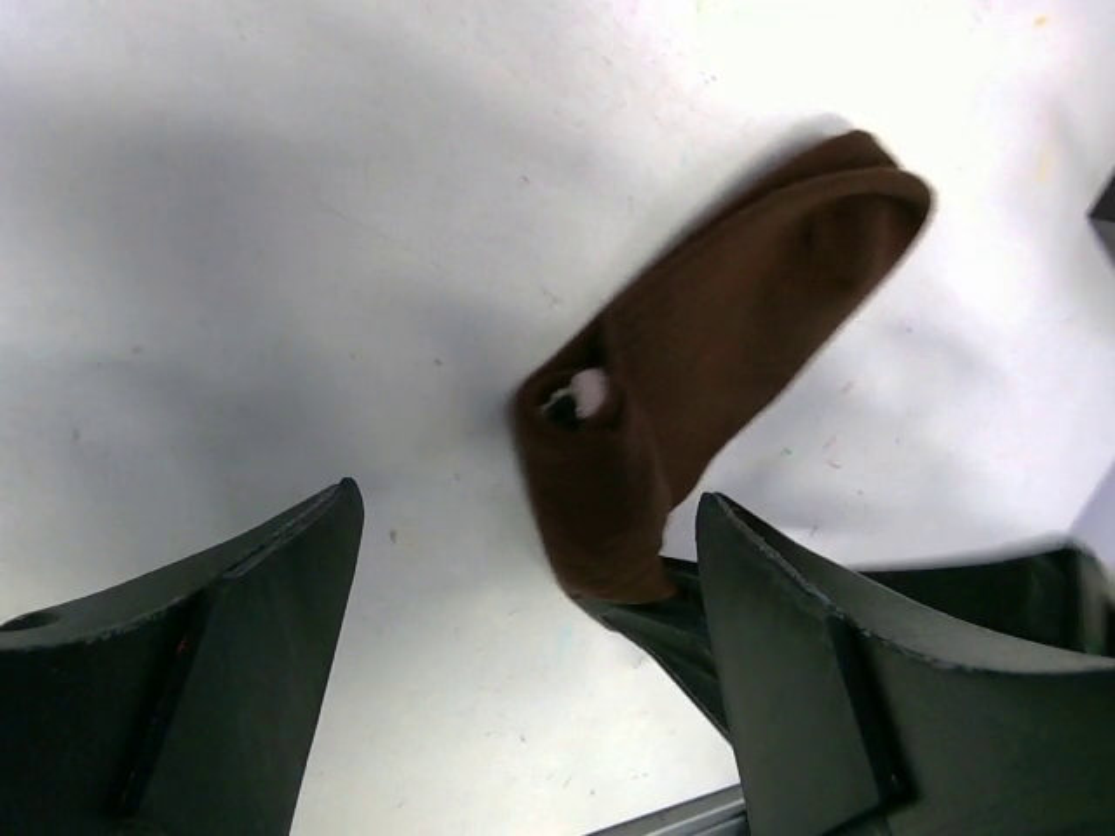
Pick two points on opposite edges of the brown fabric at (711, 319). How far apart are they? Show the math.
Actual size ≈ 15.5 cm
Edge pixels: (549, 558), (836, 138)
Size in pixels = sqrt((836 - 549)^2 + (558 - 138)^2) = 509 px
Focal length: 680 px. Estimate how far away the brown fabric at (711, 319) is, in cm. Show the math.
Depth = focal length * actual size / size in pixels = 680 * 15.5 / 509 = 20.7 cm
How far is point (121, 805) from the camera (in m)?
0.073
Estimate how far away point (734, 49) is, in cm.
17.9
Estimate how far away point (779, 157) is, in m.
0.206
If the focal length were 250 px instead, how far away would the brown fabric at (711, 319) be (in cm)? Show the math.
Depth = focal length * actual size / size in pixels = 250 * 15.5 / 509 = 7.6 cm
